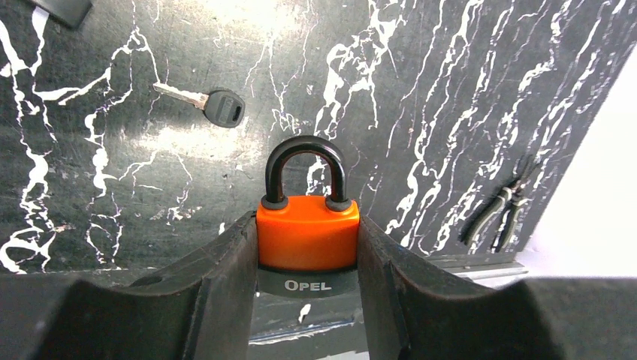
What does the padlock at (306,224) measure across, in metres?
My estimate is 0.041 metres.
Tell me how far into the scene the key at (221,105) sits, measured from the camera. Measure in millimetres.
Somewhere near 235 millimetres.
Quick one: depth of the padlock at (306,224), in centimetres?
It's roughly 12.7 centimetres from the lens.
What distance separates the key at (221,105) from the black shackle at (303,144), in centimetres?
Around 13.8 centimetres.
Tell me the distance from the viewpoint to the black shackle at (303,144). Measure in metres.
Roughly 0.119 metres from the viewpoint.
